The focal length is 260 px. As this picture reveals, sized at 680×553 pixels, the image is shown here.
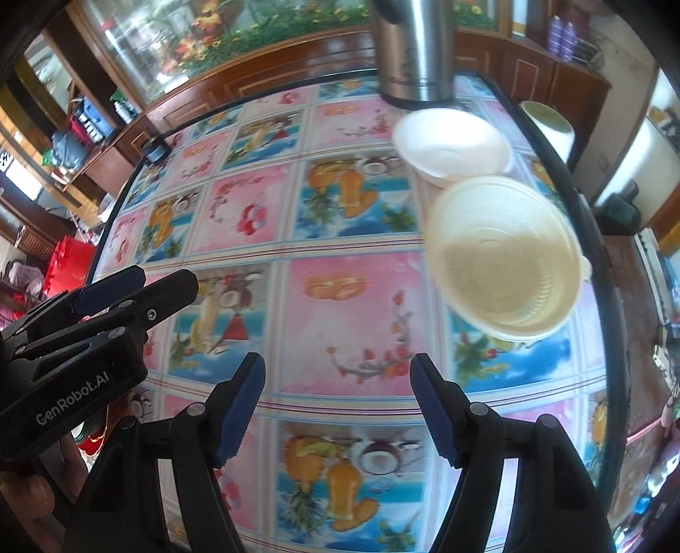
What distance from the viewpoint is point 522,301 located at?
18.6cm

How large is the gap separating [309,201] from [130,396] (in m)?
0.327

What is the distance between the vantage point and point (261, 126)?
36.4cm

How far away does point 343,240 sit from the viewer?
245mm

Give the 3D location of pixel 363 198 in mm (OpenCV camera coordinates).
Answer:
(27, -93, 260)

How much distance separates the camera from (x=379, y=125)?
0.304 m

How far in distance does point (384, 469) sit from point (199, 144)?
56.4 centimetres

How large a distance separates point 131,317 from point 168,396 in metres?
0.212

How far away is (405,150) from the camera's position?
0.225 m

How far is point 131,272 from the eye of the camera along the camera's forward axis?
128 mm

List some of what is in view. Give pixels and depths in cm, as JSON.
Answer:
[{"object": "cream ribbed plastic bowl", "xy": [505, 260], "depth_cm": 20.2}]

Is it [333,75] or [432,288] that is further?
[333,75]

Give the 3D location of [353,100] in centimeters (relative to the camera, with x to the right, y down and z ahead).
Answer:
(2.6, -30.3, 34.3)

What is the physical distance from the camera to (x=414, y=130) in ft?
0.803

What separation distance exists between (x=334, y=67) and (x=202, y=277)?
1.075 m

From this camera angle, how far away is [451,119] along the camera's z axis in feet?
0.779

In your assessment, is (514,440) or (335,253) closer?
(514,440)

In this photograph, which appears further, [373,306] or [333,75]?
[333,75]
